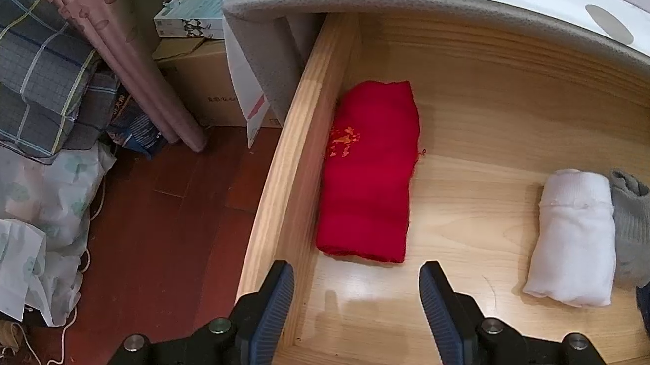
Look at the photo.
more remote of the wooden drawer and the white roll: the wooden drawer
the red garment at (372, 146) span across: 5.9 centimetres
